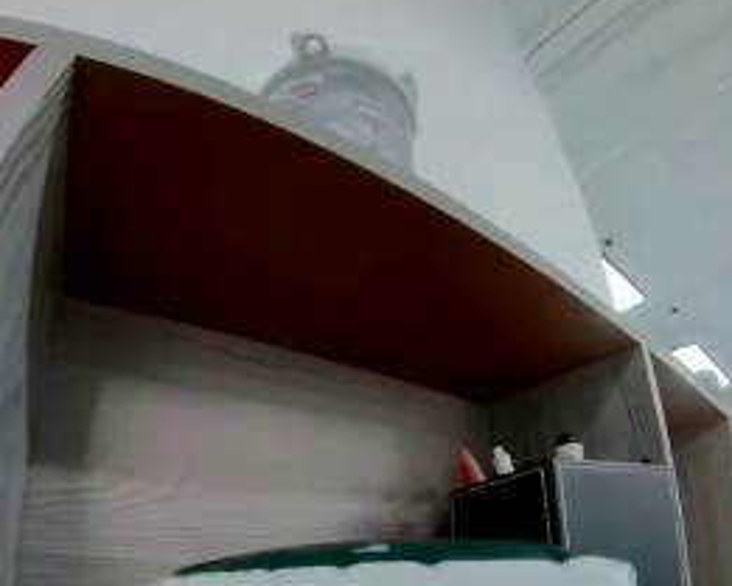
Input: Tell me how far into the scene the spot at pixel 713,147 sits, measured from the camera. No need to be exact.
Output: 185 cm
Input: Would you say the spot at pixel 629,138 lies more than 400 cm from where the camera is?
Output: no
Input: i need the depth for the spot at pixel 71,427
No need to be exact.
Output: 17 cm
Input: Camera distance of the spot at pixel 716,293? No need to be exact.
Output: 272 cm
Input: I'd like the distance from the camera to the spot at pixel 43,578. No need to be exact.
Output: 13 cm
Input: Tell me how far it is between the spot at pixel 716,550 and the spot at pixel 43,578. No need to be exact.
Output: 54 cm
